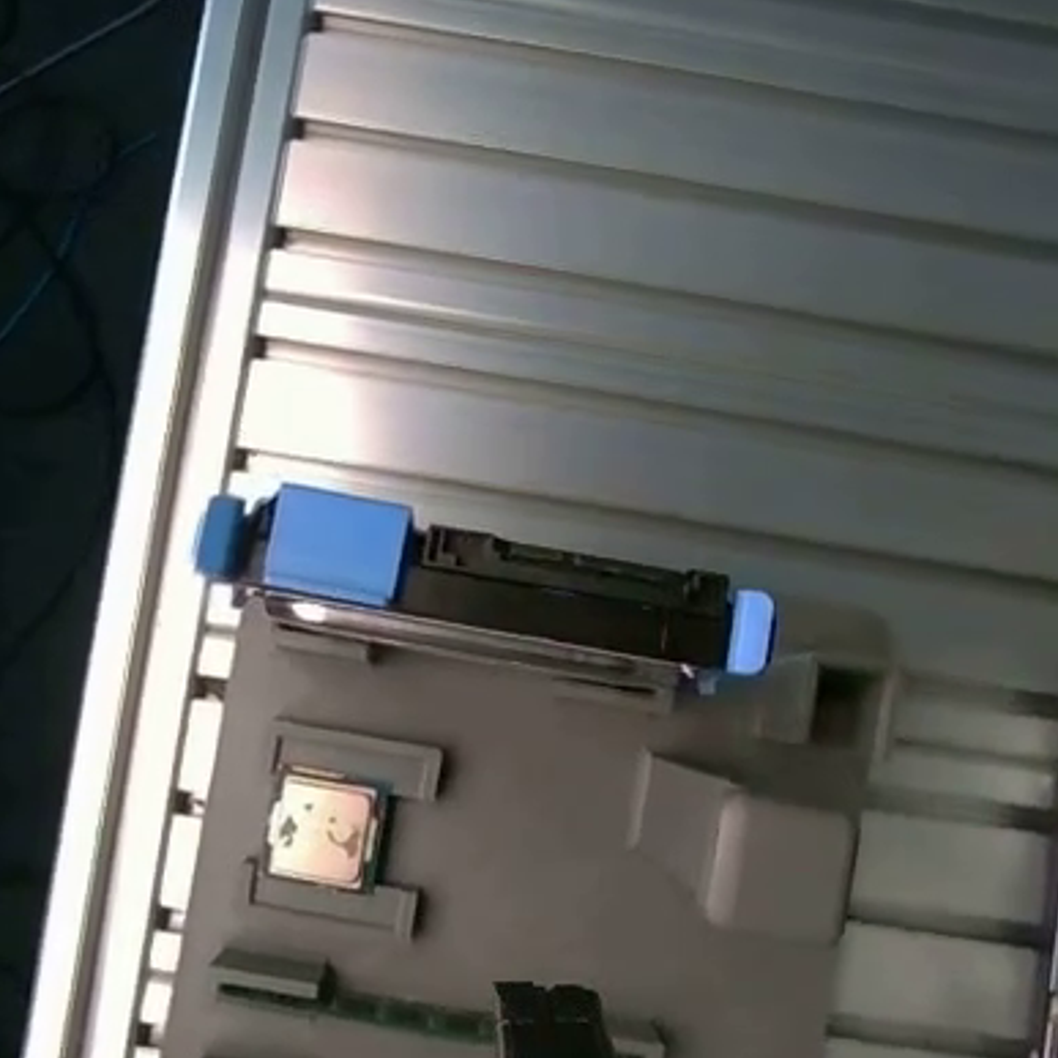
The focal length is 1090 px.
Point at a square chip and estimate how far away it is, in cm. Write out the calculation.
Location: (323, 821)
Endpoints: (268, 821), (376, 839)
Size in the image = sqrt((376 - 268)**2 + (839 - 821)**2) = 109 px
Physical size ~ 3.5 cm
Distance = focal length * physical size / size in the image = 1090 * 3.5 / 109 = 35.0 cm
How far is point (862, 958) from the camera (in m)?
0.37
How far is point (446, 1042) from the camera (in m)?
0.35
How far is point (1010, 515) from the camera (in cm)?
37.4
